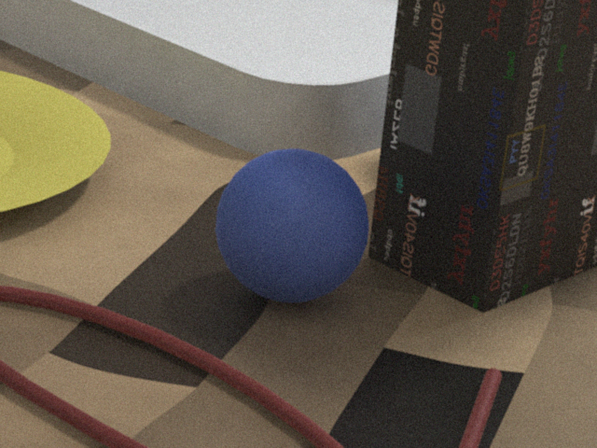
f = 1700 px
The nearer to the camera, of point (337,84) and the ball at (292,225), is the ball at (292,225).
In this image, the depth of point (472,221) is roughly 63.5 cm.
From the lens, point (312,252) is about 60.6 cm away.
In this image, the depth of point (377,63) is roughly 89.7 cm.
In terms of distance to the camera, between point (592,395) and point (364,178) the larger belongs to point (364,178).
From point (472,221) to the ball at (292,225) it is 7.5 cm.
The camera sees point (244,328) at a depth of 61.4 cm.
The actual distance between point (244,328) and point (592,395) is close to 12.6 cm.
